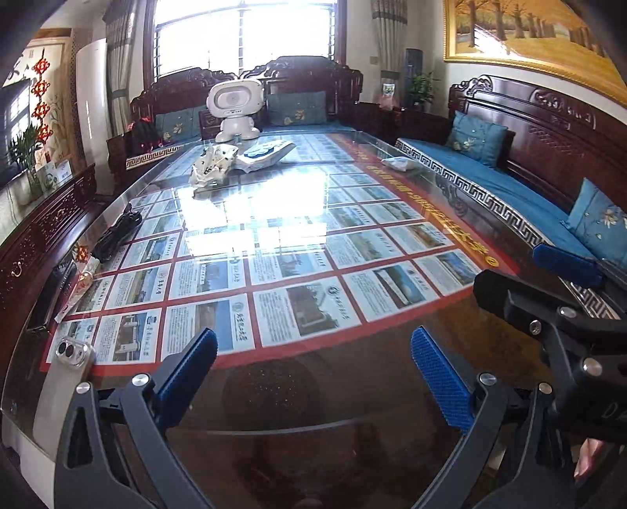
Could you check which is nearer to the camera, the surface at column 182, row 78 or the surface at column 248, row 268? the surface at column 248, row 268
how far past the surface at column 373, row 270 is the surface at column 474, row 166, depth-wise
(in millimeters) about 798 mm
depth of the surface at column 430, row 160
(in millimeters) about 1148 mm
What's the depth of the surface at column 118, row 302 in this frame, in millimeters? about 227 mm
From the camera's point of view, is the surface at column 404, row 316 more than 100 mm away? yes
